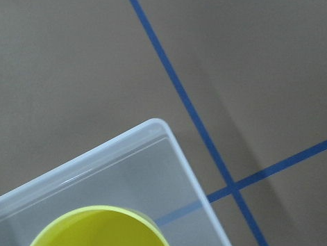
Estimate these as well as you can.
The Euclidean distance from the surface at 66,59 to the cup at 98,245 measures 281mm.
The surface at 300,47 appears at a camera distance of 403mm.
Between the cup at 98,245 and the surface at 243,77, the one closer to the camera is the cup at 98,245.
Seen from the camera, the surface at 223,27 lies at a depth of 419mm.
